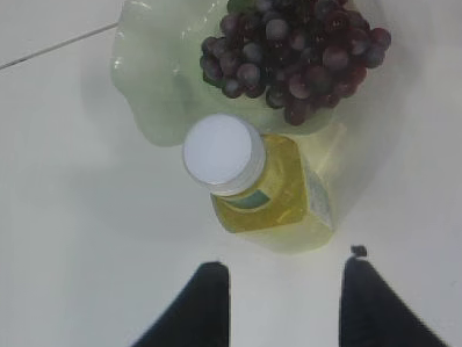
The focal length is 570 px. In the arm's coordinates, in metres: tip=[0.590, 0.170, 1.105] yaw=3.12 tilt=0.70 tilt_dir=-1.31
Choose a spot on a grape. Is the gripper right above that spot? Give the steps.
Grape: at (336, 58)
Going straight down, the gripper lands at: (380, 325)
Error right in the picture ≈ -0.017 m
Error up in the picture ≈ 0.180 m
Picture right, in the arm's axes = (cos(yaw), sin(yaw)) = (cos(3.12), sin(3.12)) = (-1.000, 0.022)
Picture up, in the arm's axes = (-sin(yaw), cos(yaw)) = (-0.022, -1.000)
Move = error right × picture right + error up × picture up = -0.017 × (-1.000, 0.022) + 0.180 × (-0.022, -1.000) = (0.013, -0.180) m
New position = tip + move = (0.590, 0.170) + (0.013, -0.180) = (0.603, -0.010) m
Distance to move = √(0.013² + (-0.180)²) = 0.180 m
Lined up (within 0.02 m)? 0.180 ≥ 0.02, so no
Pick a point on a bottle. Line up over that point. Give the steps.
Bottle: at (268, 197)
Going straight down, the gripper lands at: (380, 325)
Error right in the picture ≈ -0.053 m
Error up in the picture ≈ 0.070 m
Picture right, in the arm's axes = (cos(yaw), sin(yaw)) = (cos(3.12), sin(3.12)) = (-1.000, 0.022)
Picture up, in the arm's axes = (-sin(yaw), cos(yaw)) = (-0.022, -1.000)
Move = error right × picture right + error up × picture up = -0.053 × (-1.000, 0.022) + 0.070 × (-0.022, -1.000) = (0.051, -0.071) m
New position = tip + move = (0.590, 0.170) + (0.051, -0.071) = (0.641, 0.099) m
Distance to move = √(0.051² + (-0.071)²) = 0.087 m
Lined up before the move (within 0.02 m)? 0.087 ≥ 0.02, so no
